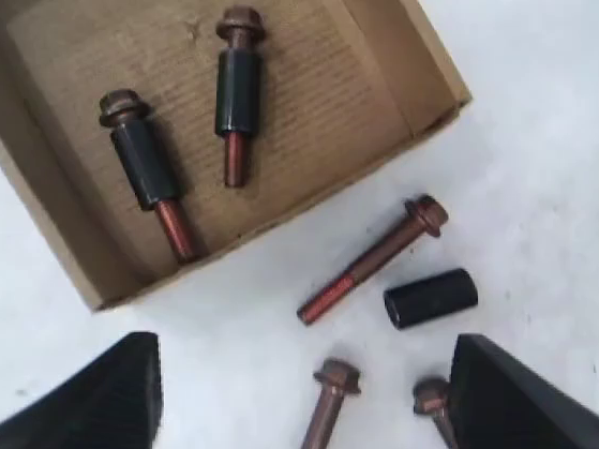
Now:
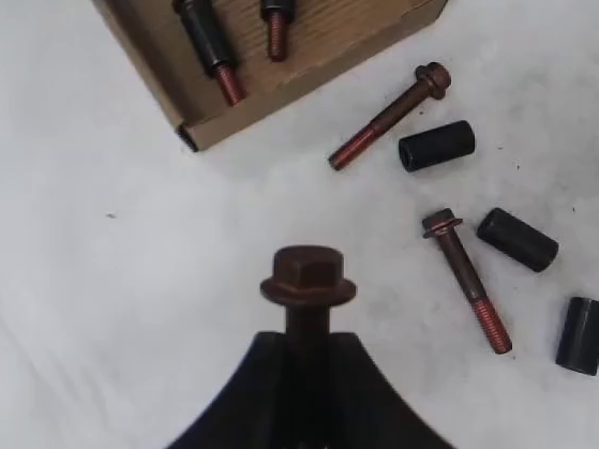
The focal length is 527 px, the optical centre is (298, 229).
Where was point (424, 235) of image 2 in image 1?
[415, 413]
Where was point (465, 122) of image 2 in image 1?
[463, 271]
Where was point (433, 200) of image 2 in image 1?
[426, 358]
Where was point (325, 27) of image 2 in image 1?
[295, 142]
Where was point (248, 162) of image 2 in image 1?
[198, 314]
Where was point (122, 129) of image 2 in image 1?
[40, 274]
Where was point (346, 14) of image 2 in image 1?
[321, 126]
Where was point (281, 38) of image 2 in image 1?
[239, 163]
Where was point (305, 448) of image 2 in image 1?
moved
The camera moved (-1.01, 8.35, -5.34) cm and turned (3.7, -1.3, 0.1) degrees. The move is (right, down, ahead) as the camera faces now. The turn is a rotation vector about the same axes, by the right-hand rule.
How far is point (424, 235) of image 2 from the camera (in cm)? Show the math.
Same point in image 1: (415, 413)
Lens distortion: small
With the camera's turn undone = (415, 413) rotated by (-3.7, 1.3, -0.1) degrees = (431, 453)
Disparity in y = 453 - 235 = 218 px
Pixels from centre = 453 - 229 = 224 px
Depth = (focal length * move down - pixels from centre * move ahead) / disparity = (527 * 8.35 - 224 * (-5.34)) / 218 = (4400.45 - (-1196.16)) / 218 = 5596.61 / 218 = 25.7 cm
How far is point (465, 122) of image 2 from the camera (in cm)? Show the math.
Same point in image 1: (463, 271)
Lens distortion: small
With the camera's turn undone = (463, 271) rotated by (-3.7, 1.3, -0.1) degrees = (478, 306)
Disparity in y = 306 - 122 = 184 px
Pixels from centre = 306 - 229 = 77 px
Depth = (focal length * move down - pixels from centre * move ahead) / disparity = (527 * 8.35 - 77 * (-5.34)) / 184 = (4400.45 - (-411.18)) / 184 = 4811.63 / 184 = 26.2 cm
